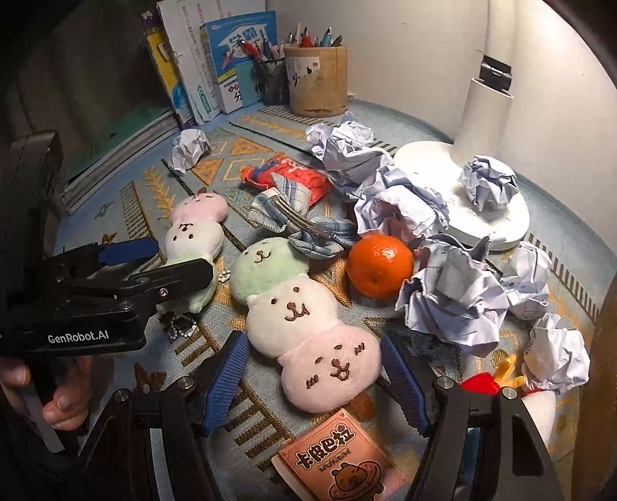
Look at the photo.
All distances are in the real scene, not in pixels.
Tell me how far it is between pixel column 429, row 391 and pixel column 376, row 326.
It comes to 0.073 metres.
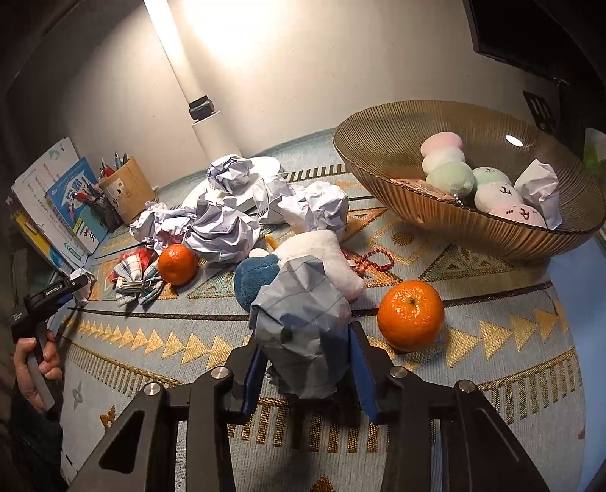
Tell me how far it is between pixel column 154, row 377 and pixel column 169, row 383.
It comes to 0.021 metres.
